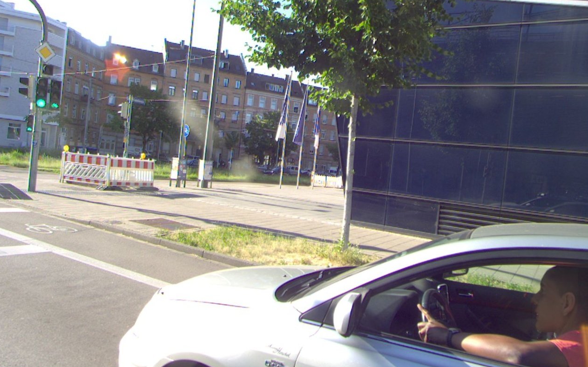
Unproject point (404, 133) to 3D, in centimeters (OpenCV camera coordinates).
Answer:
(280, -121, 1158)

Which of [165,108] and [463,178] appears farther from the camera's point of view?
[165,108]

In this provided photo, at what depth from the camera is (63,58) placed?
6994cm

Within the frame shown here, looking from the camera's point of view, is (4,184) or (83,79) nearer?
(4,184)

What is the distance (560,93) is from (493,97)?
1344mm

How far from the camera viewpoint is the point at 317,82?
322 inches

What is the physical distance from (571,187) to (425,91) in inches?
152

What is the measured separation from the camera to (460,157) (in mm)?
10880

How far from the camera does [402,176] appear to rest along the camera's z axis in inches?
456

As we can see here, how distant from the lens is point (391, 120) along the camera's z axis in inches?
465

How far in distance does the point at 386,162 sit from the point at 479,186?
235 cm

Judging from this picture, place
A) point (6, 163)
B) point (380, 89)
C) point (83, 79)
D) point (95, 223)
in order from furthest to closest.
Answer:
point (83, 79) > point (6, 163) > point (95, 223) > point (380, 89)

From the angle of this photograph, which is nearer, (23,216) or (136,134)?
(23,216)

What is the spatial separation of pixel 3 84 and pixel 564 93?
7308 centimetres

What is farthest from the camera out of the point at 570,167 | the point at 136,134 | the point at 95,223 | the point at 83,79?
the point at 83,79

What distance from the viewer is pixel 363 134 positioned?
12.2m

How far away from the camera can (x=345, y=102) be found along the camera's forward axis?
767cm

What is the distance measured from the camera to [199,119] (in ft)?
246

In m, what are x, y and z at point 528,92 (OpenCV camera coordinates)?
(5.20, -1.94, 10.13)

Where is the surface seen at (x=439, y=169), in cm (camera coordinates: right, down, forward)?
(355, -33, 1115)

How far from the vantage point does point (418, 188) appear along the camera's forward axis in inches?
447

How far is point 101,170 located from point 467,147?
1329 centimetres

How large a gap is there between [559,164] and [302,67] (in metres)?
6.33
